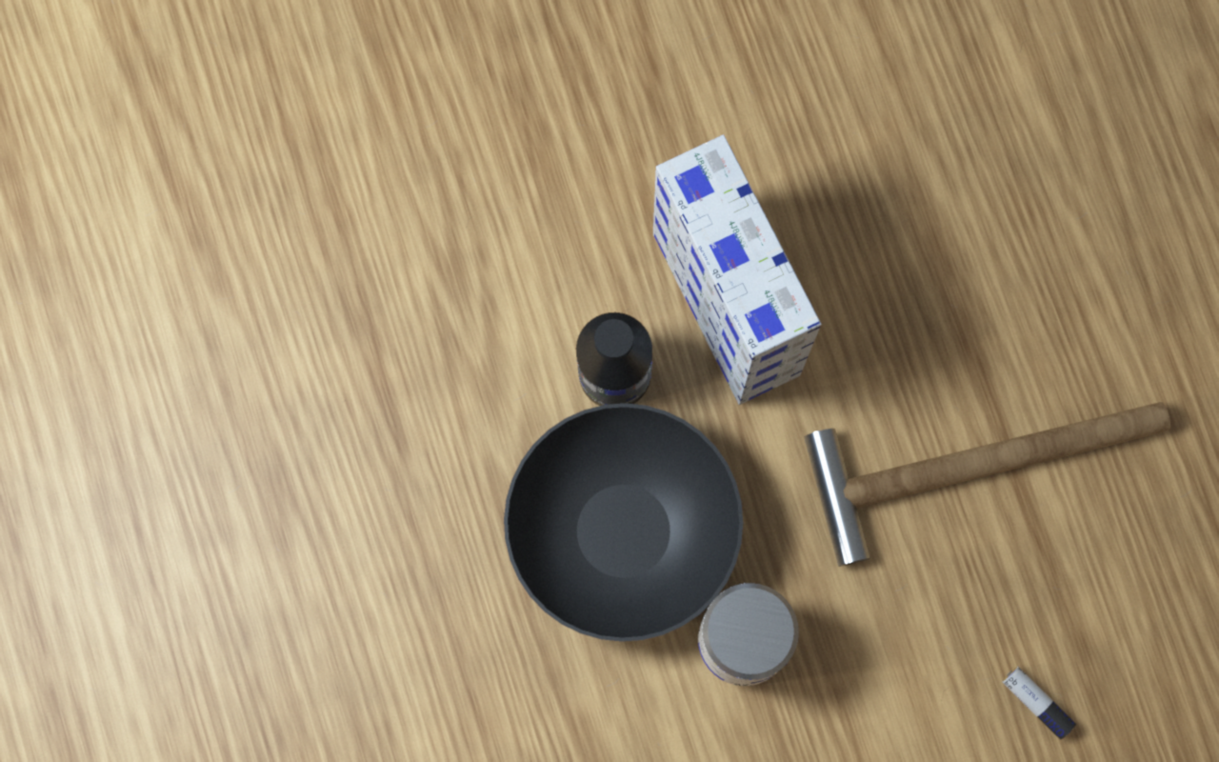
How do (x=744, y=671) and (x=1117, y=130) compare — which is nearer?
(x=744, y=671)

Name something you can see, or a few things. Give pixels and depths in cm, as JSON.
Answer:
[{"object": "battery", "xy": [1039, 703], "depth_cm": 180.2}, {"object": "bowl", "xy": [623, 522], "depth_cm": 184.5}]

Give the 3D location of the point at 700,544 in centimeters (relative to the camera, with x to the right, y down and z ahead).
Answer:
(7.4, 13.3, 182.8)

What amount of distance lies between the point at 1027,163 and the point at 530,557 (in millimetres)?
538

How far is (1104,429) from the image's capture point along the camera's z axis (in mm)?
1834

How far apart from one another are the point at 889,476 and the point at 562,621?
0.295 metres

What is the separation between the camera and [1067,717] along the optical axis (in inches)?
70.94

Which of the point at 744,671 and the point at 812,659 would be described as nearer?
the point at 744,671

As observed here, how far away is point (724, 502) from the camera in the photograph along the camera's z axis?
1809 millimetres

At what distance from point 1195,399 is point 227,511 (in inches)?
31.80

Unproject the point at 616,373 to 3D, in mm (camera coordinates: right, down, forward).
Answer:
(6, -6, 1752)

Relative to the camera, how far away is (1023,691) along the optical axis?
1804mm

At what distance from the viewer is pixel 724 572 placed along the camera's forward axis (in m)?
1.781

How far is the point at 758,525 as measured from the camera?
6.062 feet

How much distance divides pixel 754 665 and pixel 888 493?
20.4cm

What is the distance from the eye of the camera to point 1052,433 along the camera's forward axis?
1.836 m

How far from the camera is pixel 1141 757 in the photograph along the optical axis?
1.811 metres
